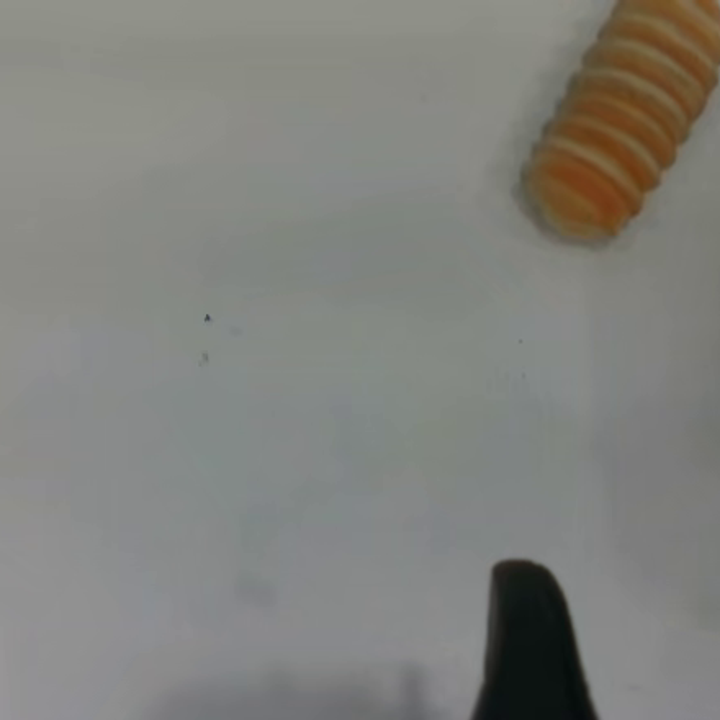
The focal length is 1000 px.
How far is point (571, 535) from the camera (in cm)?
46.5
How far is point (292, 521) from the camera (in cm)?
46.7
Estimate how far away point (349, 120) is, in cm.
52.1
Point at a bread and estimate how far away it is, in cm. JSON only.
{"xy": [643, 82], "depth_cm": 48.4}
